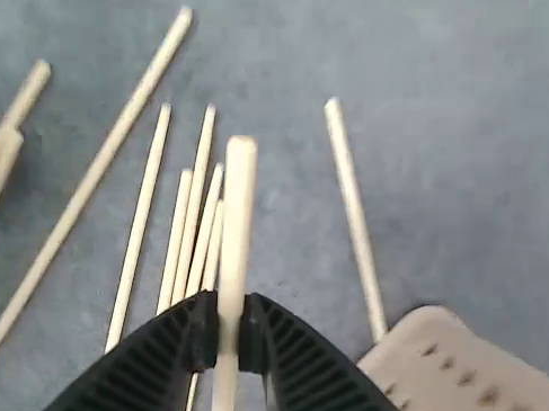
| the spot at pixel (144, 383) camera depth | 96 millimeters |
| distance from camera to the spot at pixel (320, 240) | 278 millimeters |
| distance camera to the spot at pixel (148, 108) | 263 millimeters |
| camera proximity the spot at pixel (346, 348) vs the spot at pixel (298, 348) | the spot at pixel (298, 348) |
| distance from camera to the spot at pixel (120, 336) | 260 millimeters |
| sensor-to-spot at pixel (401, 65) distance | 282 millimeters |
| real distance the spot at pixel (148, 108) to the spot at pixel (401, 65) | 137 millimeters |
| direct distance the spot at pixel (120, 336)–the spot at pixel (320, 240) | 117 millimeters |
